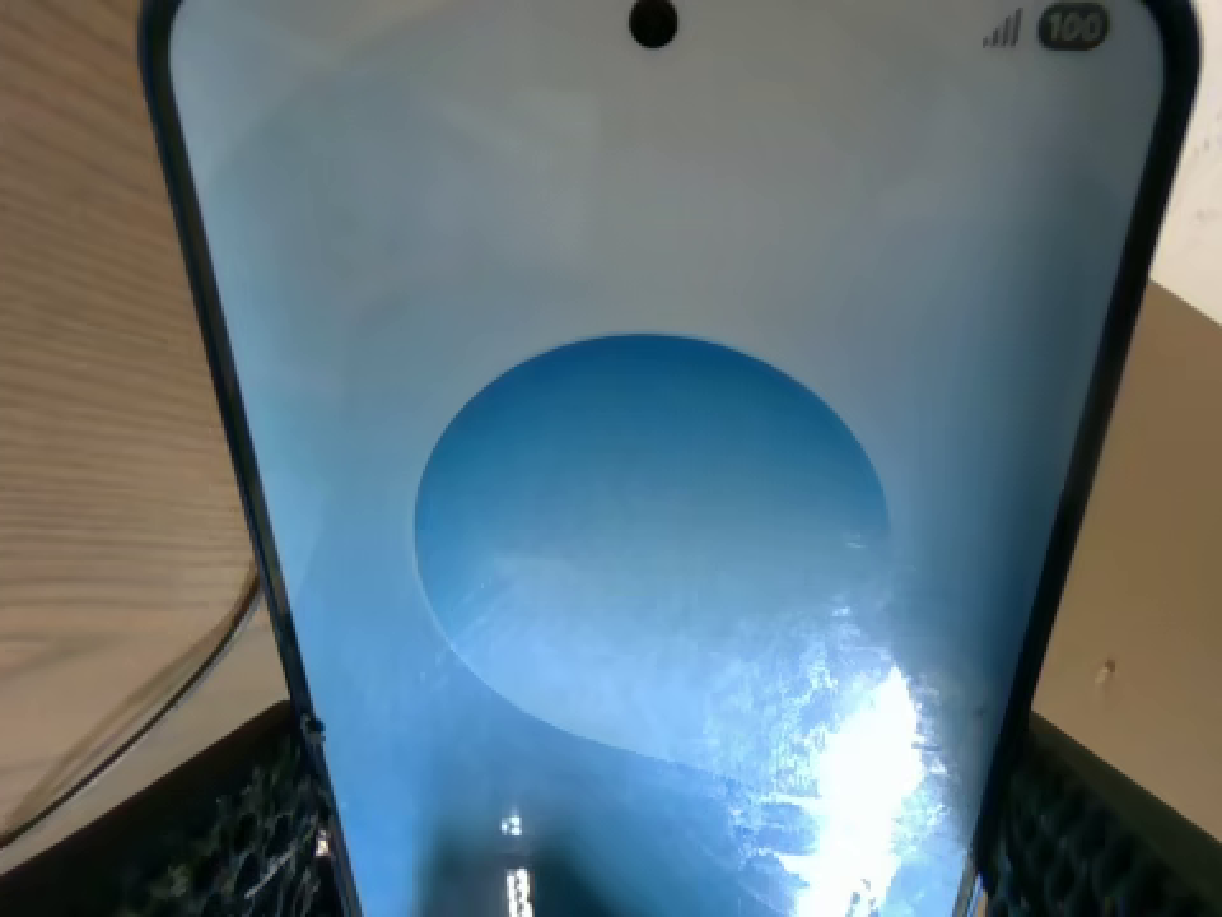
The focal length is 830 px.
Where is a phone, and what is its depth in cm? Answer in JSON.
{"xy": [670, 271], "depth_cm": 6.6}
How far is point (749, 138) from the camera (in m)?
0.062
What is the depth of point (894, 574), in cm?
7.7
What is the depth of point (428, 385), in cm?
7.1
